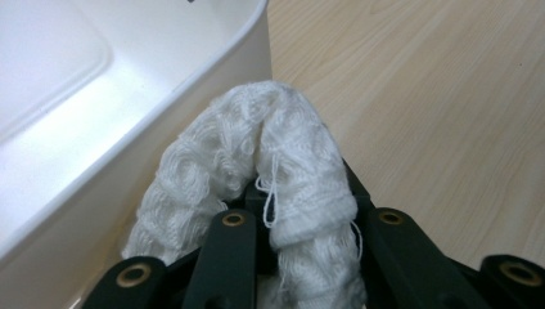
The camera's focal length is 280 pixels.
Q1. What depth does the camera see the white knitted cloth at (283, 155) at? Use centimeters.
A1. About 7.8 cm from the camera.

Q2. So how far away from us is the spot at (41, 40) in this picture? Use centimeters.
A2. Around 24.6 cm.

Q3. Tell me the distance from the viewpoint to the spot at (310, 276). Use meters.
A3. Depth: 0.067 m.

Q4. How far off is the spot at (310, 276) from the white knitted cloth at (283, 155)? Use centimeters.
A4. It comes to 3.2 cm.

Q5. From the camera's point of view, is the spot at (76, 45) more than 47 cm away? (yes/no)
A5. No.

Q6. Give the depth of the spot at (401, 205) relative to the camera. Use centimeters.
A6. Approximately 19.8 cm.

